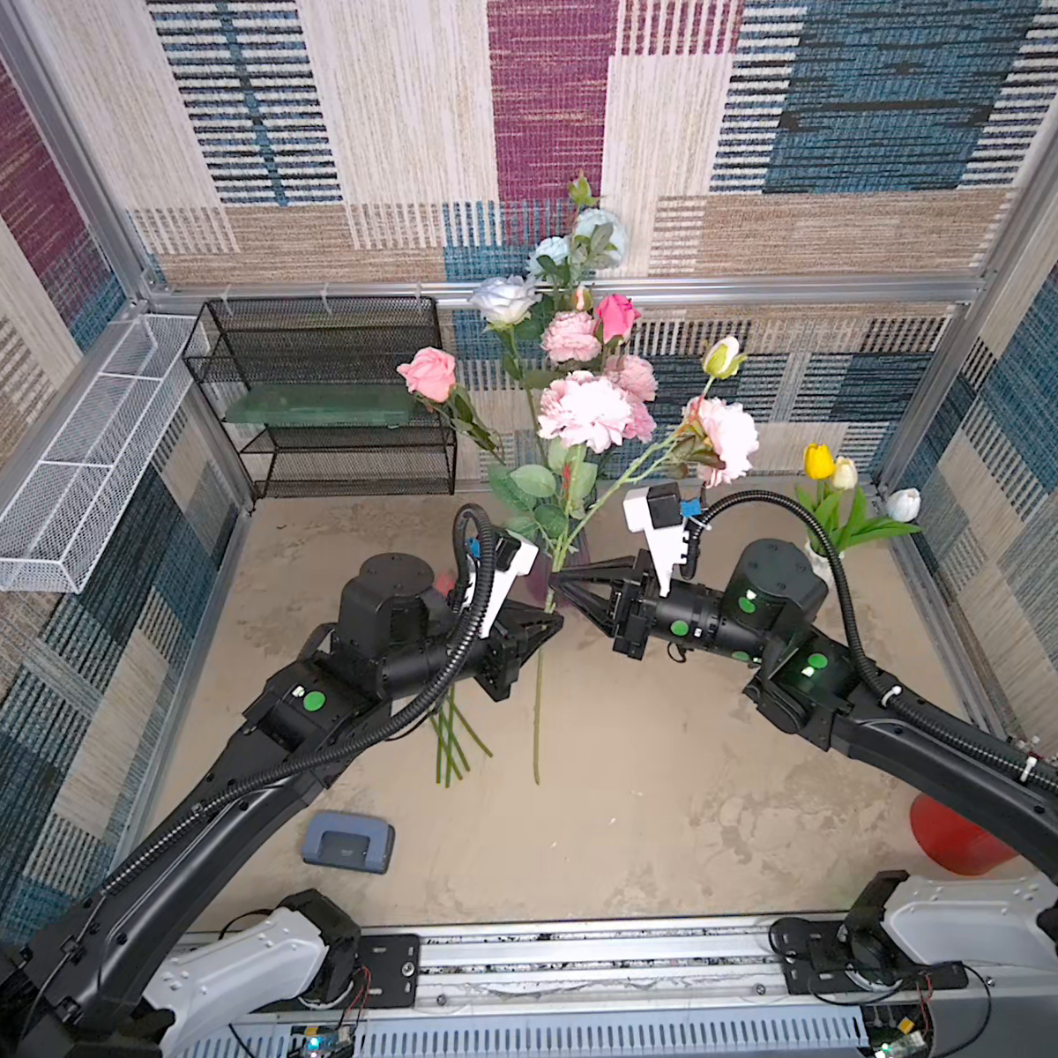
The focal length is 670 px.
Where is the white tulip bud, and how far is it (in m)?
(905, 503), 0.783 m
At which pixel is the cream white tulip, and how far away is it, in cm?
(845, 474), 82.8 cm
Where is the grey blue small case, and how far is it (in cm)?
(353, 841), 82.2 cm
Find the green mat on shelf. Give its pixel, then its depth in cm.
(277, 403), 99.5 cm
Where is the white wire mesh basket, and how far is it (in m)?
(111, 426), 0.832 m
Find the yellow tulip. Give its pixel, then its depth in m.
(819, 464), 0.833 m
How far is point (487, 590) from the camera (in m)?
0.410
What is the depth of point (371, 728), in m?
0.504
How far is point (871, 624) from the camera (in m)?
1.040
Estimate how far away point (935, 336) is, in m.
1.050
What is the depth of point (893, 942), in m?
0.638
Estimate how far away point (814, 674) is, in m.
0.552
